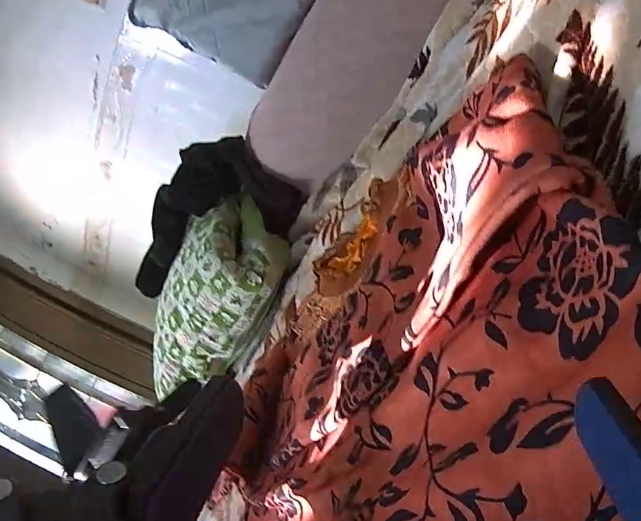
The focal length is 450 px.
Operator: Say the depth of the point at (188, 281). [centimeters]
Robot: 74.5cm
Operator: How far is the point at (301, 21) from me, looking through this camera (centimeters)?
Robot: 65.4cm
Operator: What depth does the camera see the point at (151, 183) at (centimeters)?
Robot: 113.5cm
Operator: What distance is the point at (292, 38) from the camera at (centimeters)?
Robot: 68.3cm
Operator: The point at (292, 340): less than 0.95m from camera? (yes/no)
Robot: Yes
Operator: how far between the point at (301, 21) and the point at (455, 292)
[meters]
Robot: 0.586m
